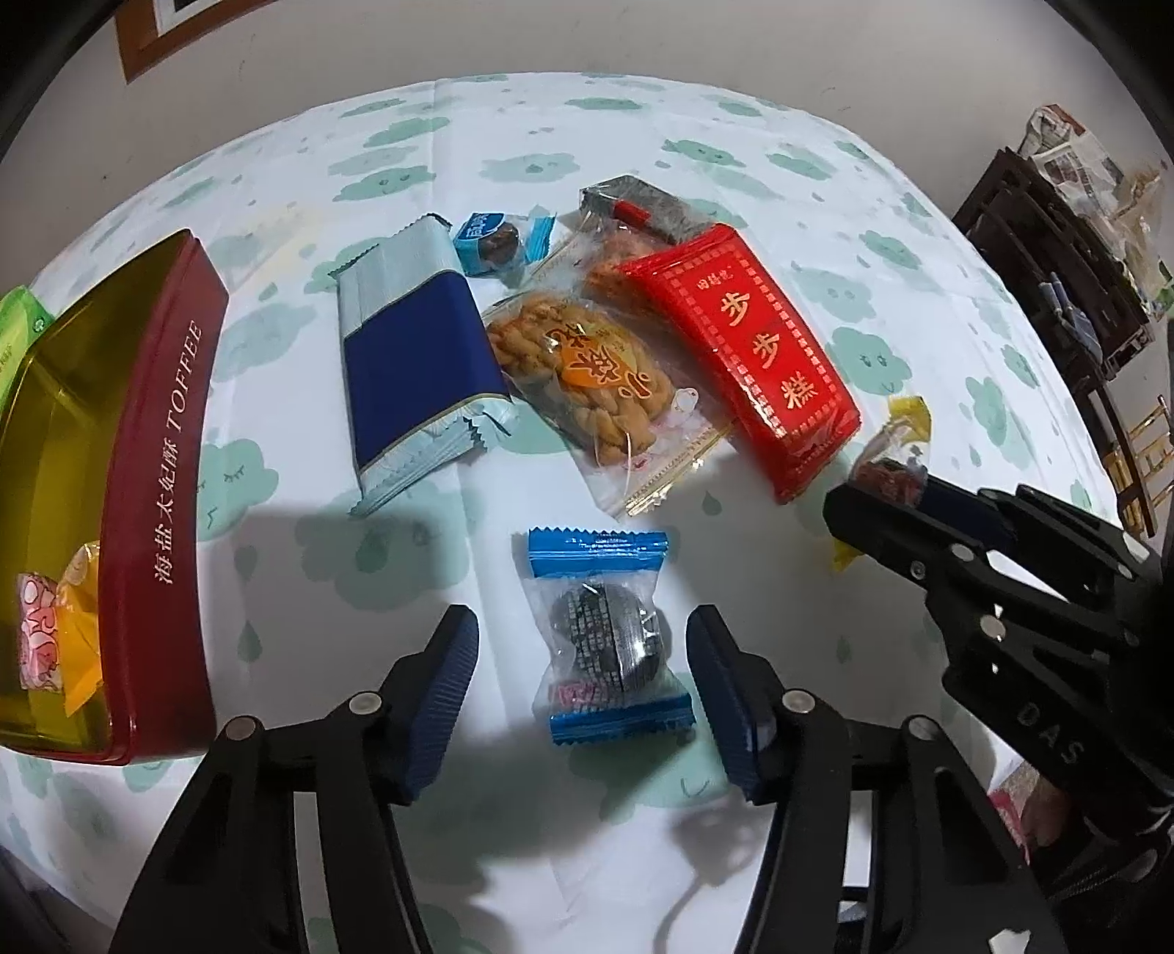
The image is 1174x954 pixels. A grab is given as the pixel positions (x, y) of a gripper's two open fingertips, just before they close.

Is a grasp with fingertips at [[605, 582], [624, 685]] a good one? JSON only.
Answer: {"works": false, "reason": "too_narrow"}

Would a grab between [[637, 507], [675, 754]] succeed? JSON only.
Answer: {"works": true}

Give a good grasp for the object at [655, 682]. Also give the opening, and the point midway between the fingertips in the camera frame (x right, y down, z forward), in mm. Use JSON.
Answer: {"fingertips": [[522, 641], [685, 621]], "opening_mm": 49, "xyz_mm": [6, 39, 128]}

